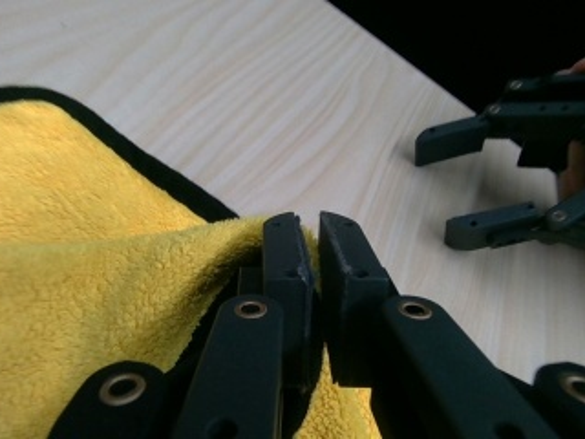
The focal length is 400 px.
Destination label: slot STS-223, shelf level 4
Tell me how far it is between the yellow cloth at [22, 275] and the surface at [24, 313]. No need to be exact.
10 mm

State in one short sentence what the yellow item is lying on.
The yellow cloth is lying on a light wood-grain tabletop.

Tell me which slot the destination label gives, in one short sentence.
The label gives slot STS-223.

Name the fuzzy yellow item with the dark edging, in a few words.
A plush cloth or towel

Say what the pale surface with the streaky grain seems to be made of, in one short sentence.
It seems to be made of wood or a wood-look laminate.

